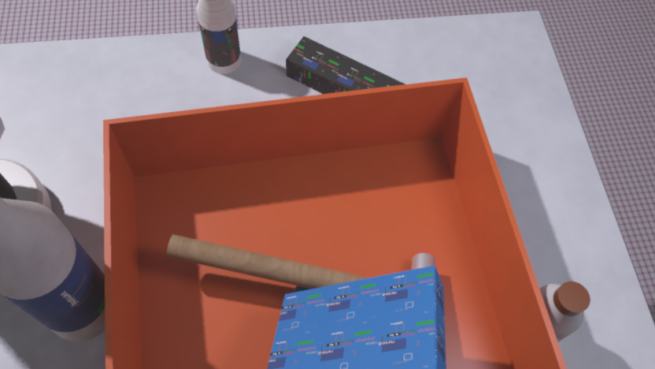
Seen from the camera, the bottle at (219, 29) lies at a depth of 30 inches.
The camera depth at pixel (120, 285) is 24 inches.
Looking through the camera, pixel (196, 243) is about 25 inches away.
Pixel (153, 209) appears at a camera distance of 29 inches.
